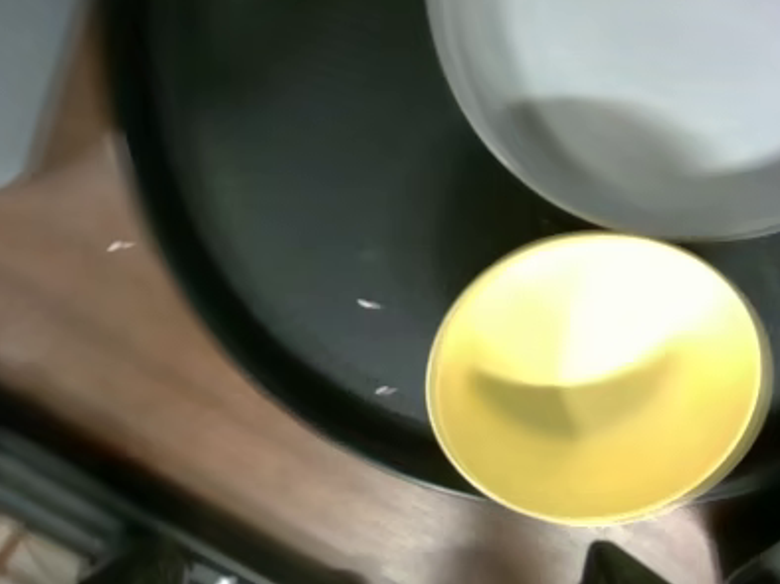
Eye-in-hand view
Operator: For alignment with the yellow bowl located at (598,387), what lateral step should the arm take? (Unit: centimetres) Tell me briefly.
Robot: 9.8 cm right.
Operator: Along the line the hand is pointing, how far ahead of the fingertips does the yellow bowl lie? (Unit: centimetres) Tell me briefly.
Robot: Approx. 17.7 cm.
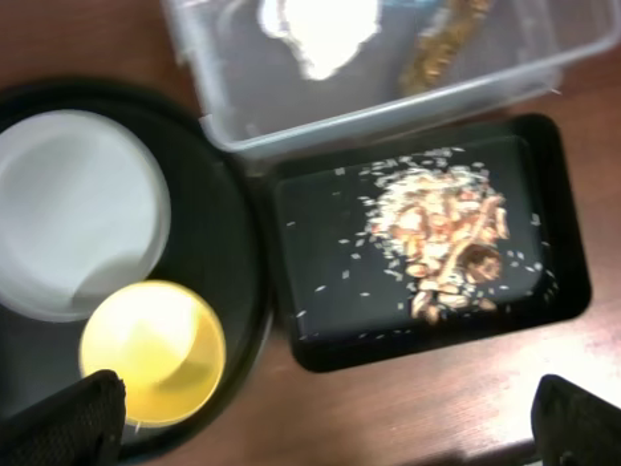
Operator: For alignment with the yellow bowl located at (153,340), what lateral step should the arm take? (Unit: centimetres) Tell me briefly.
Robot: 16.1 cm left.
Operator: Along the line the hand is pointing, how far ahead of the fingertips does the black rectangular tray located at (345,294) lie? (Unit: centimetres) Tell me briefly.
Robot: Approx. 27.9 cm.
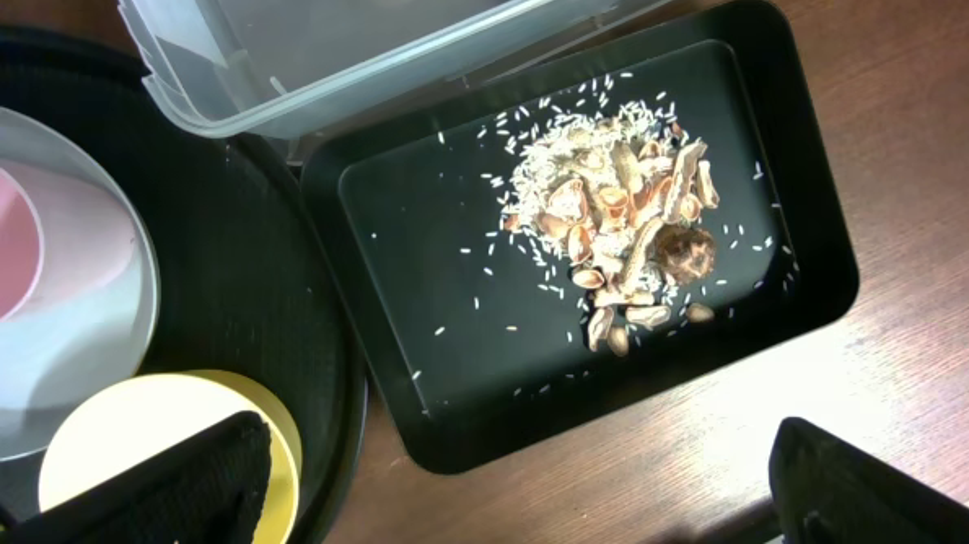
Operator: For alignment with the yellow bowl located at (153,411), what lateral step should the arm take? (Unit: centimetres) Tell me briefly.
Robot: 18.0 cm left.
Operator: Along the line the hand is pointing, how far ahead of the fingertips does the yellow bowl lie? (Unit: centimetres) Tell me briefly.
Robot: Approx. 12.9 cm.
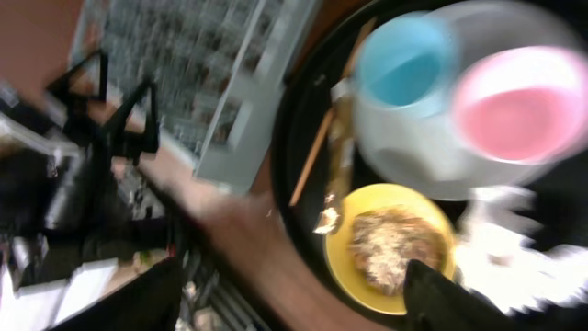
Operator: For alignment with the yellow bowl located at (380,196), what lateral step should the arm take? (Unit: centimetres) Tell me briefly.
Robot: 9.0 cm right.
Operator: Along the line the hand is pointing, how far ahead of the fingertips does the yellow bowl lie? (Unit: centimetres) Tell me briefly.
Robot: Approx. 19.2 cm.
